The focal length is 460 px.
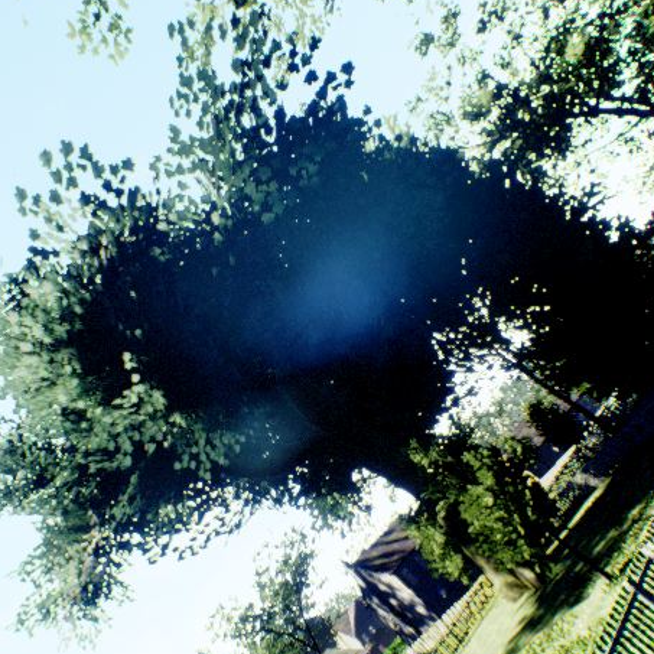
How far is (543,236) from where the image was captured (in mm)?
29478

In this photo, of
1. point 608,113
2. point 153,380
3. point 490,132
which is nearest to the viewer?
point 153,380

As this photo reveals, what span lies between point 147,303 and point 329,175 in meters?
10.8

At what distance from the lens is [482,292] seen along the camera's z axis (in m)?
29.2

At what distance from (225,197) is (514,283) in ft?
58.5

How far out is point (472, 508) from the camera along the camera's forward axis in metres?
14.8

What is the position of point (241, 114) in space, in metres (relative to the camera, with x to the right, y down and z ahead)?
(-2.95, -7.07, 16.29)

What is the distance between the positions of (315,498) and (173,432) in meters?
17.9

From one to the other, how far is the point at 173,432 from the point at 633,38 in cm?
4484

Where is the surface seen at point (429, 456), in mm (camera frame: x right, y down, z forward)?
(3677, 4785, 16681)

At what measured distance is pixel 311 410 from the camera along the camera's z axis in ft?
80.4

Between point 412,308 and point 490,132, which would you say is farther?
point 490,132

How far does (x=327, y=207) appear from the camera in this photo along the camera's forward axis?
21.1 metres

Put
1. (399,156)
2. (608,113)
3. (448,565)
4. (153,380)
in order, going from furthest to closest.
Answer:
(608,113) > (448,565) > (399,156) > (153,380)

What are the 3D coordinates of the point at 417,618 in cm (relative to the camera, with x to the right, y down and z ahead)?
(1024, 3323, 5003)

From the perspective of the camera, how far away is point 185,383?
19230 mm

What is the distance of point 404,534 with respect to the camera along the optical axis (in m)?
56.4

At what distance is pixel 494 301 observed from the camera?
29.5 m

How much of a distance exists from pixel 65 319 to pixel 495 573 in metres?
24.9

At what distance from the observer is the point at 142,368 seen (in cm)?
1667

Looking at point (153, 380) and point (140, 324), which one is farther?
point (140, 324)

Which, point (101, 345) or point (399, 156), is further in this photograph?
point (101, 345)

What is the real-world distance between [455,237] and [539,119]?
14703 mm
